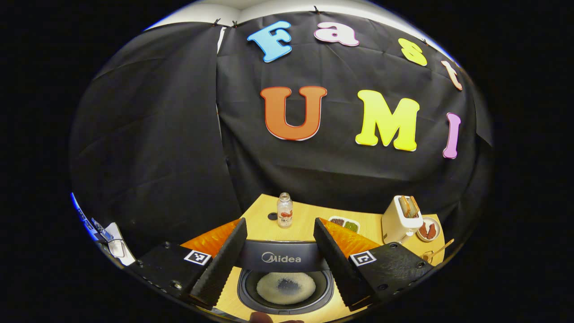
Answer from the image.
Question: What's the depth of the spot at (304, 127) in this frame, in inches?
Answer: 24.8 in.

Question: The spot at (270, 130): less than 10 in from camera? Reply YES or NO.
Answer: NO.

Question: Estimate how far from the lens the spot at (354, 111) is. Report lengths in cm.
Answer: 54.0 cm.

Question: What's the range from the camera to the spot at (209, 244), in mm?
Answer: 81 mm.

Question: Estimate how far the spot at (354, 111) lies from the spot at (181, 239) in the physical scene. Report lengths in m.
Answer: 1.265 m.

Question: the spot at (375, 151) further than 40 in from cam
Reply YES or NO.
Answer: NO.

